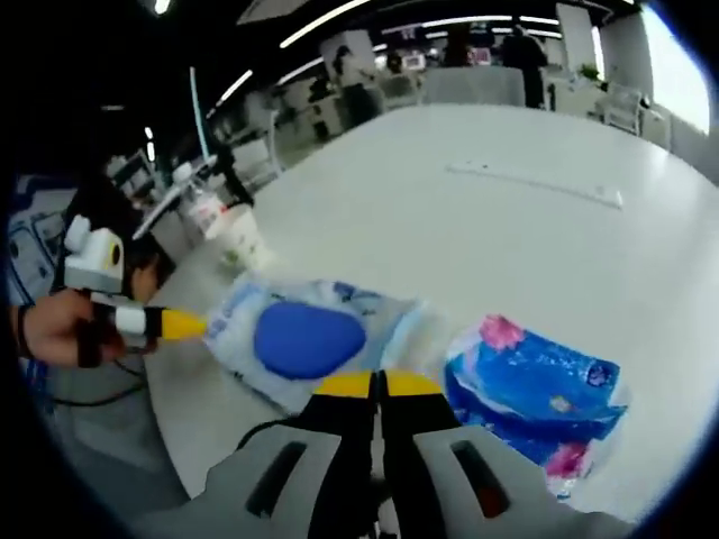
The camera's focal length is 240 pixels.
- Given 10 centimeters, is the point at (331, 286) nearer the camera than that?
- No.
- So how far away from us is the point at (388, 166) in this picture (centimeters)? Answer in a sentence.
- From where the picture was taken, the point at (388, 166) is about 41.4 centimeters away.
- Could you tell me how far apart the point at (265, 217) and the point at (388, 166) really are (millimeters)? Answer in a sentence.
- The 3D distance between the point at (265, 217) and the point at (388, 166) comes to 252 millimeters.
